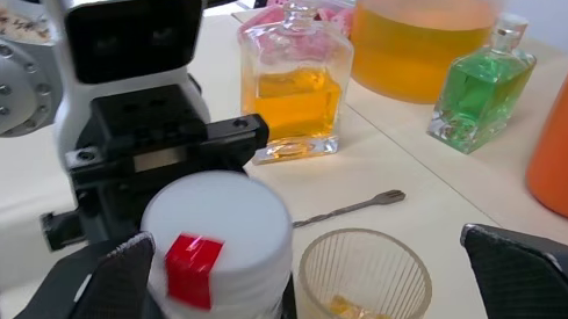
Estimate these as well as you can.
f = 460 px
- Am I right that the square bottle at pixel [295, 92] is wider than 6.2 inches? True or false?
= False
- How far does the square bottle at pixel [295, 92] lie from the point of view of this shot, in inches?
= 16.3
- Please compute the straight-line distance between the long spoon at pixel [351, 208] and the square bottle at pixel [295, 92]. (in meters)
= 0.117
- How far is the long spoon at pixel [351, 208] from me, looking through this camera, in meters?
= 0.405
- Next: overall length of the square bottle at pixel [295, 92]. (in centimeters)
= 13.9
